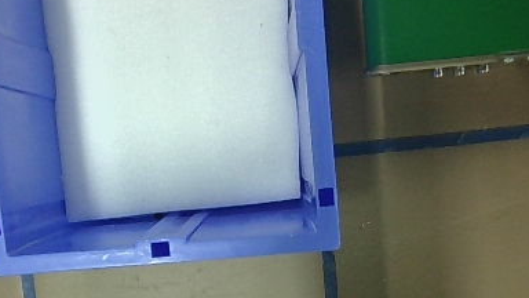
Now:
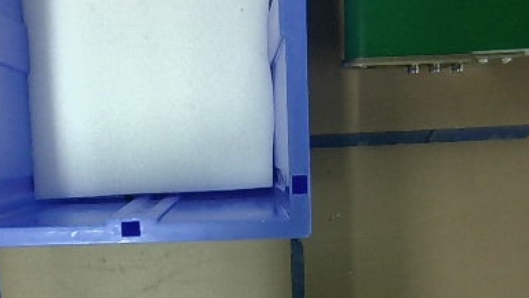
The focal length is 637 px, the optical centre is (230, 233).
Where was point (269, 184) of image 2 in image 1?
[296, 195]
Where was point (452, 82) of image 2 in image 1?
[478, 83]
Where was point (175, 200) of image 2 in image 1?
[203, 217]
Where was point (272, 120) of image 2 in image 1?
[296, 132]
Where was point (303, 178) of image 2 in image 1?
[330, 191]
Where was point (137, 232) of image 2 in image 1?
[166, 252]
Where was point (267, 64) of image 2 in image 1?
[289, 76]
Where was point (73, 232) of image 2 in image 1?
[104, 255]
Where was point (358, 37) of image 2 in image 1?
[379, 45]
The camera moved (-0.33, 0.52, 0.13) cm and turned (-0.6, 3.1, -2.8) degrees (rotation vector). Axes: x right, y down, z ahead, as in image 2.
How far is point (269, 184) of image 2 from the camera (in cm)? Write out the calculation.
In image 1: (296, 195)
Lens distortion: small
Corrected for the turn = (296, 195) rotated by (0.6, -3.1, 2.8) degrees = (263, 191)
Shift in y = 191 - 184 = 7 px, too small to triangulate
Depth by eye ≈ 46.3 cm
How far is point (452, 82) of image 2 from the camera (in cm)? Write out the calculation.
In image 1: (478, 83)
Lens distortion: small
Corrected for the turn = (478, 83) rotated by (0.6, -3.1, 2.8) degrees = (447, 90)
Shift in y = 90 - 82 = 8 px, too small to triangulate
Depth by eye ≈ 47.7 cm
